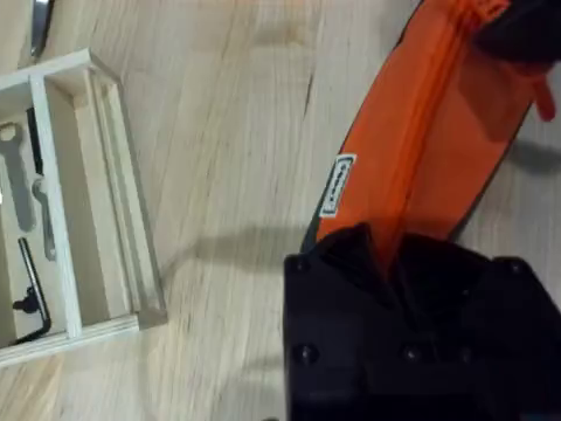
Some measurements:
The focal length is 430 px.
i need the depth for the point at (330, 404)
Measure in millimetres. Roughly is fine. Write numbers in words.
One hundred seven millimetres.
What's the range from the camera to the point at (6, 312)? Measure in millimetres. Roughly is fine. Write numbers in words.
Two hundred seventy-nine millimetres.
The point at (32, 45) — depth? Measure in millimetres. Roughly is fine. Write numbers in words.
Three hundred twenty-seven millimetres.
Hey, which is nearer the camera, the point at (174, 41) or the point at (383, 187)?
The point at (383, 187).
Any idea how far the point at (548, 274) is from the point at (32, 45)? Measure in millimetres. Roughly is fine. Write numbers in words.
Three hundred ninety-six millimetres.
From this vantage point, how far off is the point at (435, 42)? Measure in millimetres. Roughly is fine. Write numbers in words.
One hundred ninety-four millimetres.
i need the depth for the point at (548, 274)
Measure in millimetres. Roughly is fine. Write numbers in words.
Two hundred fifty-eight millimetres.
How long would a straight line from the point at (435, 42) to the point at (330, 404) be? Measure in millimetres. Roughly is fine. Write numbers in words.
One hundred sixty-three millimetres.
